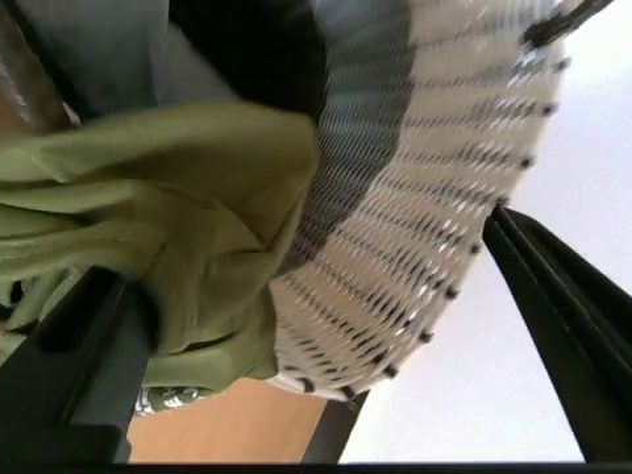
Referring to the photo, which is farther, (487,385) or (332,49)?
(487,385)

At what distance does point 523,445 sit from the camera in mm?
512

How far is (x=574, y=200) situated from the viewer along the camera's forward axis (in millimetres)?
598

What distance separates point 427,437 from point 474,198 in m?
0.421

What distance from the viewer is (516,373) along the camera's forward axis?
1.853ft

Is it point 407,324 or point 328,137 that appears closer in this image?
point 407,324

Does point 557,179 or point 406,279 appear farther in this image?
point 557,179

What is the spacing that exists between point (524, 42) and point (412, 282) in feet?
0.591

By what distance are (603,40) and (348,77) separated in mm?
449

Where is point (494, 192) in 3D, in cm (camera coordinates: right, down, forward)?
(12.0, -3.0, 29.5)

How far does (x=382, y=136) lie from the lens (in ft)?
1.302

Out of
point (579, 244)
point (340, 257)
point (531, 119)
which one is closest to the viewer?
point (531, 119)

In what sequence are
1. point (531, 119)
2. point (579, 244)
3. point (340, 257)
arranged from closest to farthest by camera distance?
point (531, 119), point (340, 257), point (579, 244)

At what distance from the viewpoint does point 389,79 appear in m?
0.397

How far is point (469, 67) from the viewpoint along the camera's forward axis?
0.332 metres

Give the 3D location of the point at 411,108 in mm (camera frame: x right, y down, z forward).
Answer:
(82, -112, 376)

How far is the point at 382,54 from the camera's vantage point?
1.316 ft

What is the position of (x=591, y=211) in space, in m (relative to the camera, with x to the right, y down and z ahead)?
(0.363, -0.034, 0.575)

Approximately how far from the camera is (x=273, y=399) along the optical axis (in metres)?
0.668

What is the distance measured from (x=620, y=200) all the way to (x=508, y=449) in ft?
1.115

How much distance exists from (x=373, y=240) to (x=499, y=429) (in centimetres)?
34.8

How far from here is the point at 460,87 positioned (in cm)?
33.8

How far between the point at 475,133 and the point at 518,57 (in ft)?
0.185
